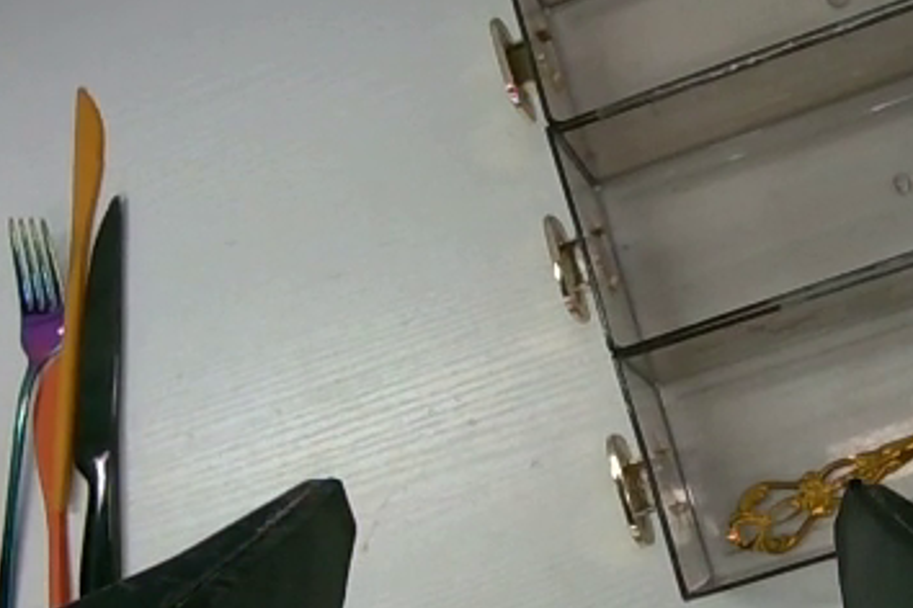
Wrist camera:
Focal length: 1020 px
1. Is the left half of the image free of the purple fork at (32, 238)?
no
2. Compared with panning left, does panning the camera right carry less or more chance of the black knife at (107, 282) blocking the middle of the view?
less
3. Pulling the black knife at (107, 282) toward the side edge of the photo it's farthest from: left or right?
right
